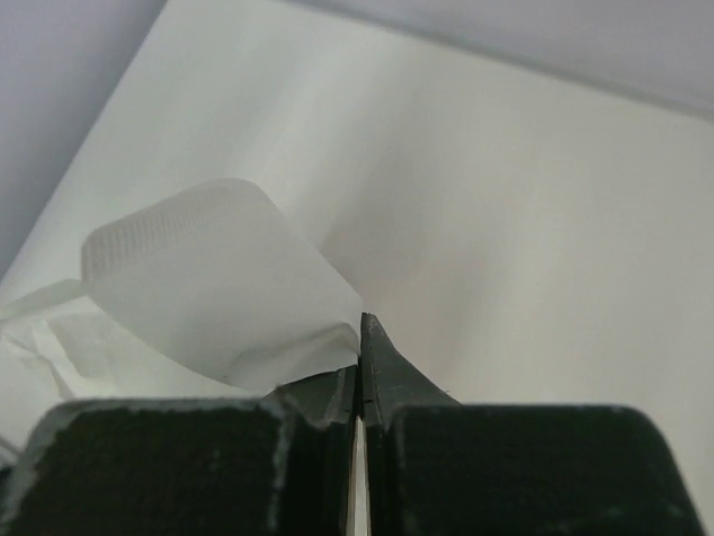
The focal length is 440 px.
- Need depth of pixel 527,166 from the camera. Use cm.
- 51.1 centimeters, roughly.
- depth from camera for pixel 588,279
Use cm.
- About 47.1 centimeters.
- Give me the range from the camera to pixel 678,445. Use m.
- About 0.422 meters from the camera.
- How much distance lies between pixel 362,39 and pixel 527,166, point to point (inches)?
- I'd say 11.1 inches.
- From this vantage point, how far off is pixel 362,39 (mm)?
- About 591 millimeters.
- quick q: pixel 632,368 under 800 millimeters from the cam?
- Yes
